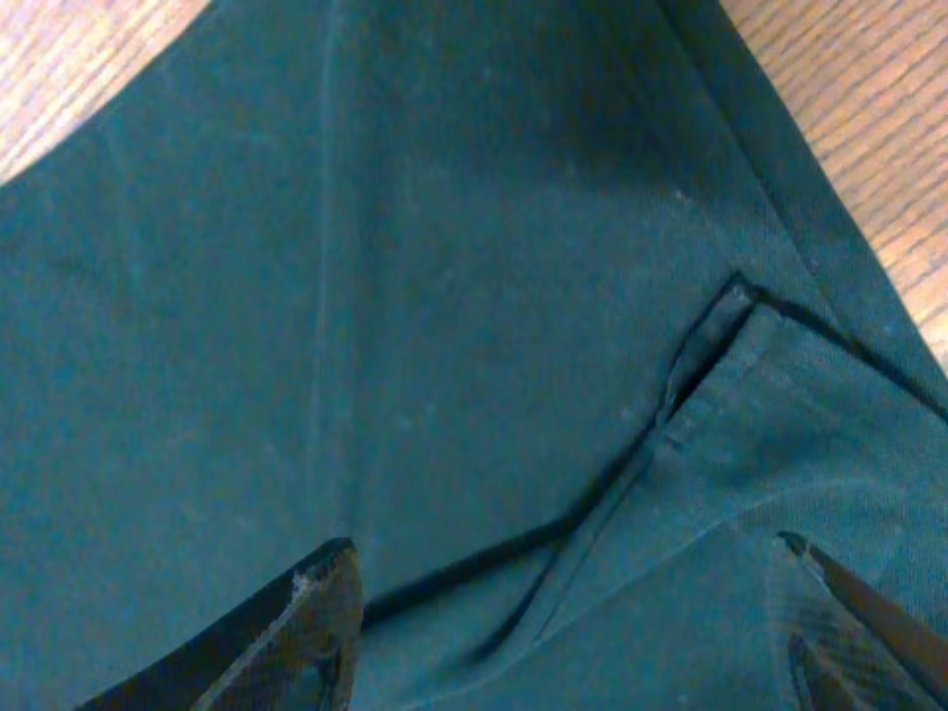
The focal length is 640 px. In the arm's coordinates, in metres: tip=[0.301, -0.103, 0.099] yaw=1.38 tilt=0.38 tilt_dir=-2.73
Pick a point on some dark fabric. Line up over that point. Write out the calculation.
Dark fabric: pixel (320, 305)
Spot straight below the gripper: (638, 423)
Offset right in the picture ≈ -0.111 m
Offset up in the picture ≈ 0.036 m
Picture right, in the arm's axes = (cos(yaw), sin(yaw)) = (cos(1.38), sin(1.38)) = (0.190, 0.982)
Picture up, in the arm's axes = (-sin(yaw), cos(yaw)) = (-0.982, 0.190)
Move = offset right * picture right + offset up * picture up = -0.111 * (0.190, 0.982) + 0.036 * (-0.982, 0.190) = (-0.056, -0.102) m
Goal = tip + move = (0.301, -0.103) + (-0.056, -0.102) = (0.245, -0.205) m
Length of the move = sqrt((-0.056)^2 + (-0.102)^2) = 0.116 m
Lined up before the move (within 0.02 m)? 0.116 >= 0.02, so no
